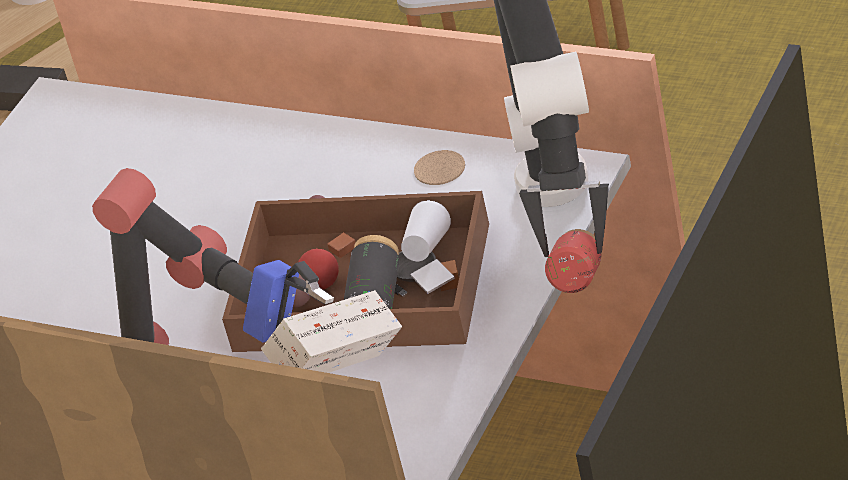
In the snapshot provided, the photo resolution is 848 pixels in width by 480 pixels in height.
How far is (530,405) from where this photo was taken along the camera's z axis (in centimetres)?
562.5

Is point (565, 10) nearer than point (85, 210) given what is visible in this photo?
No

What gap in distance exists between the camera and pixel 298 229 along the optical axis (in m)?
4.968

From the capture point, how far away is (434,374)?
4.646 metres

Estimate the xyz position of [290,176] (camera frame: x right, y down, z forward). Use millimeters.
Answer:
(-238, -113, 5110)

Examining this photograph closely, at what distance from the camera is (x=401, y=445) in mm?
4535

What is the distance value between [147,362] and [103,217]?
0.826ft

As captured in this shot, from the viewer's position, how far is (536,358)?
5.636 meters

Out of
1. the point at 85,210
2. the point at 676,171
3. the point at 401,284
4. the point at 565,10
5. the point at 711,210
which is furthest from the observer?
the point at 565,10

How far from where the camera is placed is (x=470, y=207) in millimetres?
4878

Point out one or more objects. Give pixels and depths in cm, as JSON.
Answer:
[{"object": "coaster", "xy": [439, 167], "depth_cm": 504.5}, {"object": "cup", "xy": [425, 229], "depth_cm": 479.3}]

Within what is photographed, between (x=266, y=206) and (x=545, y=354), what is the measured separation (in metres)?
0.891

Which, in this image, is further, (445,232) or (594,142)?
(594,142)

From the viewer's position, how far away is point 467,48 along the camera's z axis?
5.149 meters

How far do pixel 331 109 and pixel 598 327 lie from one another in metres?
0.664

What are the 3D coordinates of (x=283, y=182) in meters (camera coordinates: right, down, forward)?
(-0.250, -0.102, 5.100)

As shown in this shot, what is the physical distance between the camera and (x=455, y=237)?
16.055 feet

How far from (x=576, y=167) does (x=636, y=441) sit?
1.582 ft
